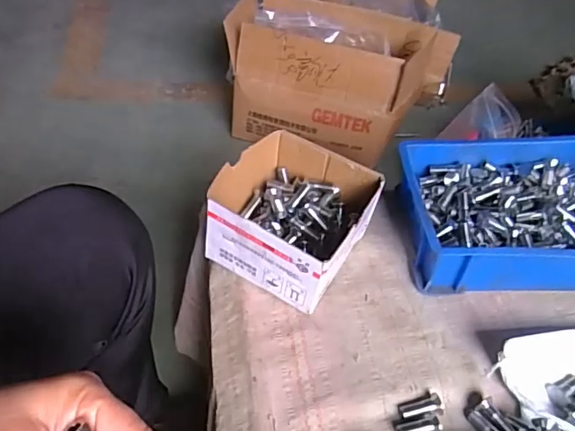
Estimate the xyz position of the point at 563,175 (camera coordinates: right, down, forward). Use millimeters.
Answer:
(321, -46, 586)

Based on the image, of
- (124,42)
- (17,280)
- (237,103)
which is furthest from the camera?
(124,42)

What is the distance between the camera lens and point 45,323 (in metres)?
0.378

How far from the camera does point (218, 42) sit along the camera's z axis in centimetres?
146.1

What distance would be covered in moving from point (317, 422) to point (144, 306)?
17.7 cm

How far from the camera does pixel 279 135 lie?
56.4 centimetres

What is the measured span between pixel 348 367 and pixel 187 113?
36.27 inches

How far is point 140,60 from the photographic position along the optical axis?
1446 mm

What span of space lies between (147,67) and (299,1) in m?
0.506

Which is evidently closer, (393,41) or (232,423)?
(232,423)

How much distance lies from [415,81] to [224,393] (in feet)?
2.737

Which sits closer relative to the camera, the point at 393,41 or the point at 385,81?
the point at 385,81

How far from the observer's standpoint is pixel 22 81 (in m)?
1.260

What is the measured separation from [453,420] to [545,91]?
1404 mm

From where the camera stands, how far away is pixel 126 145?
1169 mm

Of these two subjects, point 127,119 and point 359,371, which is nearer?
point 359,371

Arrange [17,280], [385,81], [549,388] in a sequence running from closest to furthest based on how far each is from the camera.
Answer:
[17,280] < [549,388] < [385,81]

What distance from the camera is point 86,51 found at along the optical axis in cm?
143.6

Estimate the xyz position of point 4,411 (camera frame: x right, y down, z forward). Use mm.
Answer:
(-119, 82, 213)

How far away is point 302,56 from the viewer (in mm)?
1036

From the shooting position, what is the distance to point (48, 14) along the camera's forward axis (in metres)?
1.527

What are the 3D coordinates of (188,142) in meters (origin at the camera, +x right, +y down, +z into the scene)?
(-0.232, -0.171, 1.192)

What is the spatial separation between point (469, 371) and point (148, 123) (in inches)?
38.14
